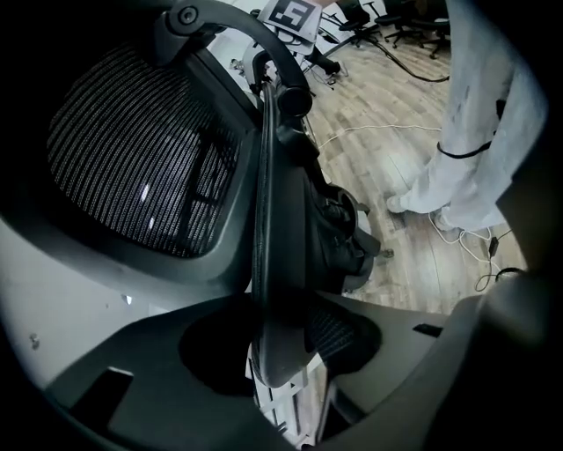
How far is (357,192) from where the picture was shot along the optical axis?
3.177ft

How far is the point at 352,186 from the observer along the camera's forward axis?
100.8 cm

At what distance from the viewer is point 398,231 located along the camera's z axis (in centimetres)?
71.0

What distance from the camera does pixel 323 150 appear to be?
4.219 feet

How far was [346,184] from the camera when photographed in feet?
3.446

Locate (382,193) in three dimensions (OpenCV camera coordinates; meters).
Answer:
(0.743, -0.236, 0.824)

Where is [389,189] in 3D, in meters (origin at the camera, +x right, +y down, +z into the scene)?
(0.780, -0.257, 0.786)

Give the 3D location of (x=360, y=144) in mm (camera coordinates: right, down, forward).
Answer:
(711, -726, 983)

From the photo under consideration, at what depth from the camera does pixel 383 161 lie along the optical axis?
82.9 centimetres

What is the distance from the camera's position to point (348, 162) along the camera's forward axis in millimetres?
1056

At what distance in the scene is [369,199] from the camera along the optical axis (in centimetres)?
88.7

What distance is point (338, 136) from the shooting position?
1166mm
